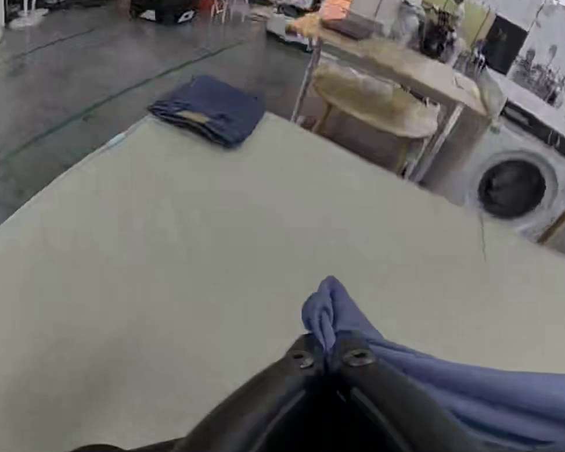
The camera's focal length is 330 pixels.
Next, the distance between the spot at pixel [415, 308] and the spot at pixel [374, 144].
a: 32.8 inches
b: 69.3 inches
Answer: b
Next, the distance between the spot at pixel [240, 86] and the spot at pixel [407, 336].
a: 285.6 inches
b: 86.4 inches
c: 47.5 inches
d: 157.0 inches
Answer: b
Next, the distance between the spot at pixel [298, 153] and the spot at pixel [475, 362].
a: 12.7 inches
b: 26.7 inches
Answer: b
Find the distance between the spot at pixel [298, 153] and the camera.
a: 34.9 inches
b: 55.7 inches
Answer: a
